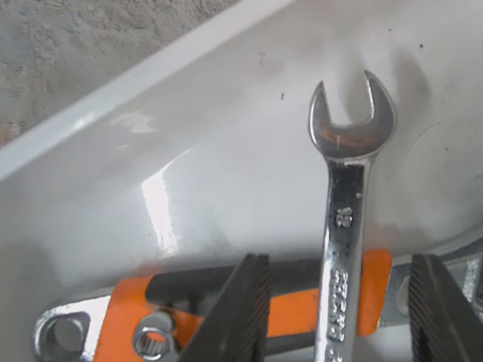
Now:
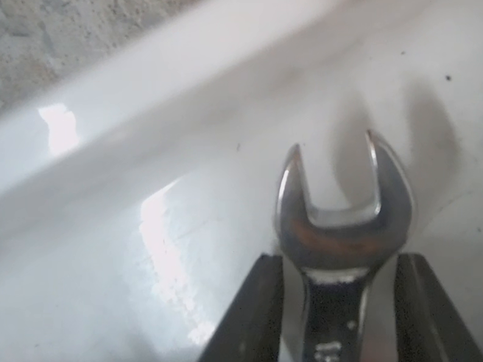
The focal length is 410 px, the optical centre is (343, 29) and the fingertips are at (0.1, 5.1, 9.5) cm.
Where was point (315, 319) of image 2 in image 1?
[336, 192]
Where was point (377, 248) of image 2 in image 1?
[372, 141]
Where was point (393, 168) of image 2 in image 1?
[381, 92]
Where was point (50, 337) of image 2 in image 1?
[157, 229]
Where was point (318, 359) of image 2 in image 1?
[338, 218]
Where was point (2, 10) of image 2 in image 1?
[128, 12]
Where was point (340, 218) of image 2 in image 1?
[349, 124]
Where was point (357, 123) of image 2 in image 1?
[359, 72]
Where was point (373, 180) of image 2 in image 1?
[369, 97]
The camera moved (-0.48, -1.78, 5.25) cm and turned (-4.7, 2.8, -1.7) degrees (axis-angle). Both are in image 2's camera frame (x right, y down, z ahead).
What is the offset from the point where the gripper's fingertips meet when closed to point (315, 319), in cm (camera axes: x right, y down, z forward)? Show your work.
Match in image 1: (336, 192)
Lens distortion: small
Corrected for the turn = (336, 192) rotated by (4.7, -2.8, 1.7) degrees = (312, 154)
Disparity in y = 154 - 319 = -165 px
Pixels from centre = 154 - 29 = 125 px
Depth = (focal length * move down - pixels from centre * move ahead) / disparity = (410 * (-1.78) - 125 * 5.25) / (-165) = (-729.8 - 656.25) / (-165) = -1386.05 / (-165) = 8.4 cm
Right of the camera ~ -0.6 cm
Down from the camera ~ 5.6 cm
From the fingertips = (right, down, depth) - fingertips = (-0.6, 5.6, 8.4) - (0.1, 5.1, 9.5) = (-0.7, 0.5, -1.1) cm
Would closing now pinch that exact spot? yes
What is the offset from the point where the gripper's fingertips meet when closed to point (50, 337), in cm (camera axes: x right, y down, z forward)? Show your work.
Match in image 1: (157, 229)
Lens distortion: small
Corrected for the turn = (157, 229) rotated by (4.7, -2.8, 1.7) degrees = (134, 187)
Disparity in y = 187 - 337 = -150 px
Pixels from centre = 187 - 29 = 158 px
Depth = (focal length * move down - pixels from centre * move ahead) / disparity = (410 * (-1.78) - 158 * 5.25) / (-150) = (-729.8 - 829.5) / (-150) = -1559.3 / (-150) = 10.4 cm
Right of the camera ~ -7.5 cm
Down from the camera ~ 7.3 cm
From the fingertips = (right, down, depth) - fingertips = (-7.5, 7.3, 10.4) - (0.1, 5.1, 9.5) = (-7.6, 2.2, 0.9) cm
Would closing now pinch that exact spot? no
